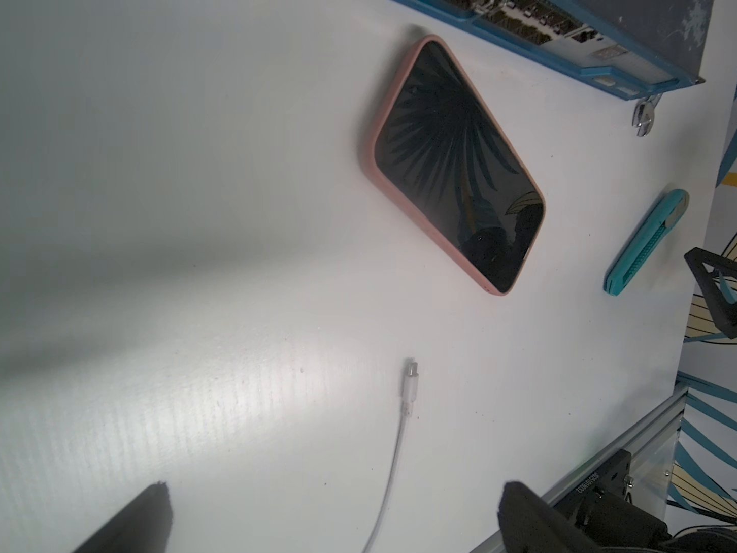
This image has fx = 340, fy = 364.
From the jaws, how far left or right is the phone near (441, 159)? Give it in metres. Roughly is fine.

right: 0.06 m

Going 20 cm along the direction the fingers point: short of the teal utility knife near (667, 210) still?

yes

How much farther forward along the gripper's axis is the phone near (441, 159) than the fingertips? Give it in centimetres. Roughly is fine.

~14 cm

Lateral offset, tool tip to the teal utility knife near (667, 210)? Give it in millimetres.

right: 335 mm

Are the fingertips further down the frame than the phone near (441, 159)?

yes

